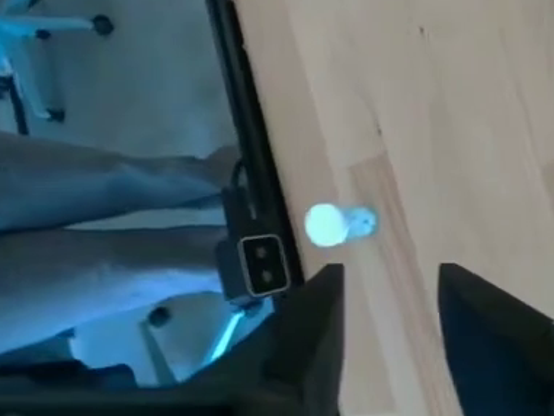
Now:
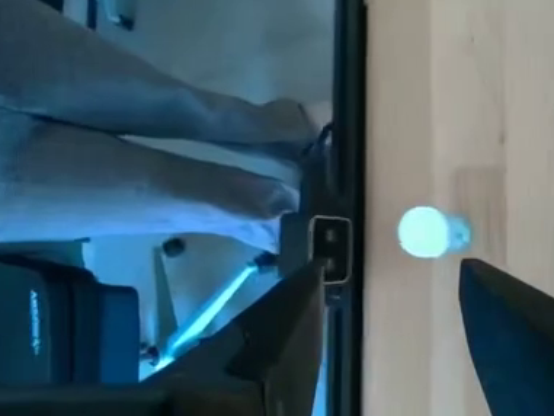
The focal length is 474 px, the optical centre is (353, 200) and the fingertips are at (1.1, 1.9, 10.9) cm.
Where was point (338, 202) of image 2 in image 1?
[262, 223]
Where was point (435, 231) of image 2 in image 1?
[334, 222]
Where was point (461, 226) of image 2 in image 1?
[366, 214]
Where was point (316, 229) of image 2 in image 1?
[246, 250]
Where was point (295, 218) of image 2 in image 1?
[227, 247]
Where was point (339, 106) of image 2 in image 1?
[244, 142]
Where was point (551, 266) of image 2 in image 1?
[446, 229]
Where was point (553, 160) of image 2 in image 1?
[421, 139]
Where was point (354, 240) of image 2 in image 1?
[286, 253]
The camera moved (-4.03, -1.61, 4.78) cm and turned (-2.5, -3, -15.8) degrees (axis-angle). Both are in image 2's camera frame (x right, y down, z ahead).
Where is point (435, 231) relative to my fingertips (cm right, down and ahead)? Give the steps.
Same point in image 1: (334, 222)
Lens distortion: small
Corrected for the turn = (334, 222) rotated by (2.5, 3, 15.8) degrees = (356, 199)
Parallax in x = 356 − 435 = -79 px
Pixels from centre = 356 − 353 = 3 px
Depth = (focal length × move right − pixels from centre × move ahead) ÷ parallax = (474 × (-4.03) − 3 × 4.78) ÷ (-79) = (-1910.22 − 14.34) ÷ (-79) = -1924.56 ÷ (-79) = 24.4 cm
Right of the camera = (x − centre x) × depth ÷ focal length = (435 − 353) × 24.4 ÷ 474 = 4.2 cm
Down from the camera = (y − centre y) × depth ÷ focal length = (231 − 200) × 24.4 ÷ 474 = 1.6 cm
From the fingertips = (right, down, depth) − fingertips = (4.2, 1.6, 24.4) − (1.1, 1.9, 10.9) = (3.1, -0.3, 13.5) cm
Would the fingertips close on that exact spot? no
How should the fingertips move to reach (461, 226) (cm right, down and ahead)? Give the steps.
Same point in image 1: (366, 214)
Lens distortion: small
Corrected for the turn = (366, 214) rotated by (2.5, 3, 15.8) degrees = (389, 200)
Parallax in x = 389 − 461 = -72 px
Pixels from centre = 389 − 353 = 36 px
Depth = (focal length × move right − pixels from centre × move ahead) ÷ parallax = (474 × (-4.03) − 36 × 4.78) ÷ (-72) = (-1910.22 − 172.08) ÷ (-72) = -2082.3 ÷ (-72) = 28.9 cm
Right of the camera = (x − centre x) × depth ÷ focal length = (461 − 353) × 28.9 ÷ 474 = 6.6 cm
Down from the camera = (y − centre y) × depth ÷ focal length = (226 − 200) × 28.9 ÷ 474 = 1.6 cm
From the fingertips = (right, down, depth) − fingertips = (6.6, 1.6, 28.9) − (1.1, 1.9, 10.9) = (5.5, -0.3, 18.0) cm
Would the fingertips close on that exact spot? no
